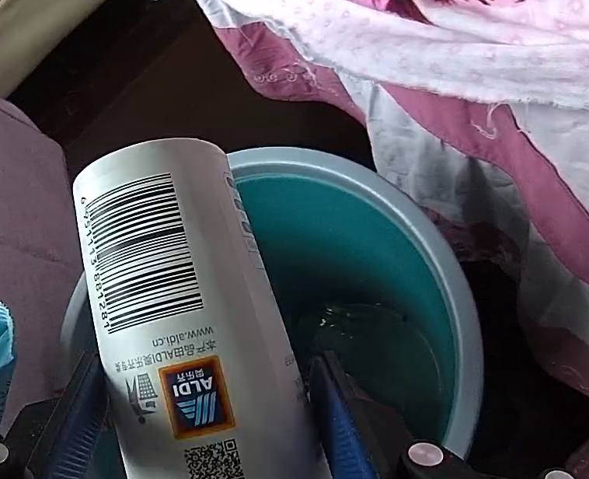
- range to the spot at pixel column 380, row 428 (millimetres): 88
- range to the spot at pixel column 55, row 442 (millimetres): 74
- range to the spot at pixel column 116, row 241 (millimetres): 101
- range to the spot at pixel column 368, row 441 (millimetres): 84
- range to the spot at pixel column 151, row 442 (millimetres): 92
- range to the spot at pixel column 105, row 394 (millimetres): 103
